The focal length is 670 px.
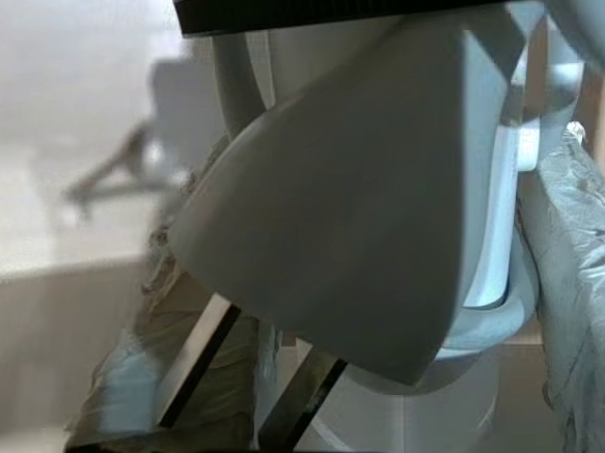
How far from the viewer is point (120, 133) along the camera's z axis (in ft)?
1.049

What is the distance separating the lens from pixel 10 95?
302 mm

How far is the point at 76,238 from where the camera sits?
33.9 centimetres

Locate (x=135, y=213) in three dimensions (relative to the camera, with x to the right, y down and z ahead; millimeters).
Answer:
(-83, -7, 339)

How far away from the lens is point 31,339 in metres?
0.324

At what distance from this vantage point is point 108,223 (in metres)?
0.339

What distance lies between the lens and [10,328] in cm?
32.7

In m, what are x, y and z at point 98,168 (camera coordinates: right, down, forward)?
(-0.097, -0.028, 0.325)

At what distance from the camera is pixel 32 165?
31.8 centimetres

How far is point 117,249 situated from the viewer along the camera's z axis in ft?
1.139

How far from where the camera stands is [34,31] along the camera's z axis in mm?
292
